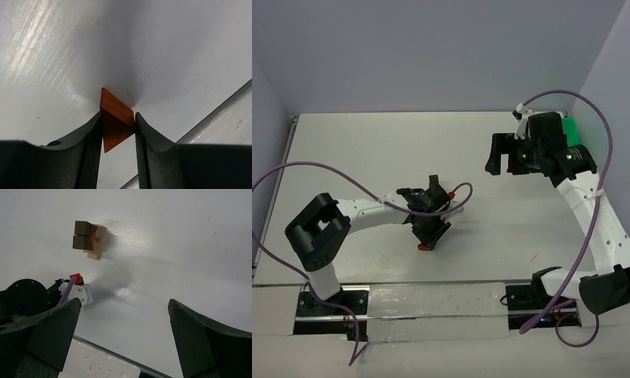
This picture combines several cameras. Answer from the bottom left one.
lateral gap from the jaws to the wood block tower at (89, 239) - left: 8.7 cm
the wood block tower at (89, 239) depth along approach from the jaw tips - 22.0 cm
